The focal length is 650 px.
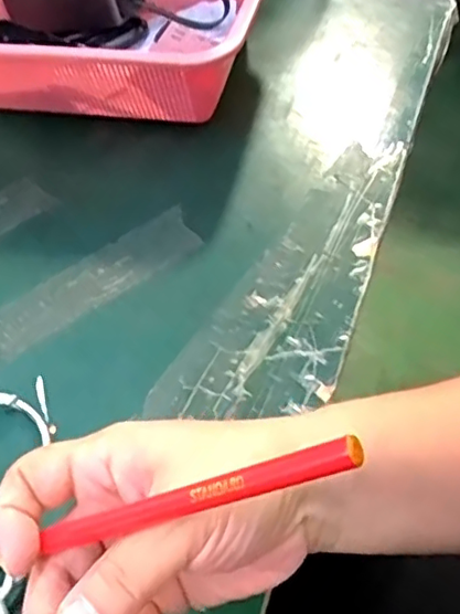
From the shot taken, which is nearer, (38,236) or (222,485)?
(222,485)

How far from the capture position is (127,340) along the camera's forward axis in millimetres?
396

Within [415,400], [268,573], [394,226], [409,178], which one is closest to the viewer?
[268,573]

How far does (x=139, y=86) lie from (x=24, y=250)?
0.152 m

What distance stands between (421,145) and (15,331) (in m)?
1.432

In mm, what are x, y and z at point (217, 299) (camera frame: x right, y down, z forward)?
(-8, -5, 410)

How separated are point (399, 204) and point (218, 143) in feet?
3.462

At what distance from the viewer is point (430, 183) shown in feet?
4.737

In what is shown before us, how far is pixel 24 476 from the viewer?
0.804 ft

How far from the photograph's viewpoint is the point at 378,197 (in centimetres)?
45.3

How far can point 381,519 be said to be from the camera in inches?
10.49

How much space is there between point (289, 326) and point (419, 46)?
0.314m

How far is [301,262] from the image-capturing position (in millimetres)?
422

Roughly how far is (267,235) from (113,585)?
269 millimetres

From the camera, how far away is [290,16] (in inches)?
23.93

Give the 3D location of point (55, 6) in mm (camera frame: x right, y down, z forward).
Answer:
(-160, -275, 565)

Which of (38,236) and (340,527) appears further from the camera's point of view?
(38,236)

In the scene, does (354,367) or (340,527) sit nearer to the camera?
(340,527)

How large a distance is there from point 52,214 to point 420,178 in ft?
3.798

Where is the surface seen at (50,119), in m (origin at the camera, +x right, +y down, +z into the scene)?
(-0.154, -0.160, 0.536)

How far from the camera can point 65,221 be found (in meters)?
0.463

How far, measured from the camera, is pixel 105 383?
0.380 m

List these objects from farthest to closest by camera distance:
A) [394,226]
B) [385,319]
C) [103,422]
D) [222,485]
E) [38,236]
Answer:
[394,226] > [385,319] > [38,236] > [103,422] > [222,485]
